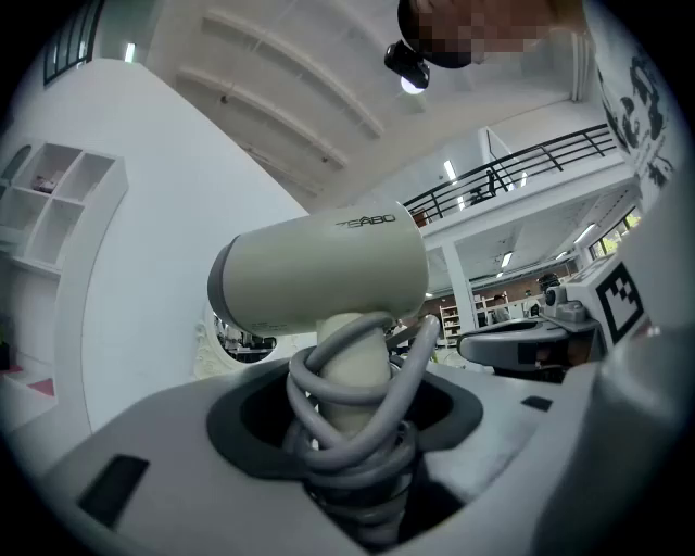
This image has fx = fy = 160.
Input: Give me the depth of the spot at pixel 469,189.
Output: About 262.6 cm
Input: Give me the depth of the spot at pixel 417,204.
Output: About 339.6 cm
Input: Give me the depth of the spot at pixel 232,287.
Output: About 9.1 cm
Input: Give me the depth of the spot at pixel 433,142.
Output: About 333.3 cm
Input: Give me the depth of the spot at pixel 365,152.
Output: About 415.2 cm
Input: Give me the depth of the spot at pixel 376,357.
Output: About 7.6 cm
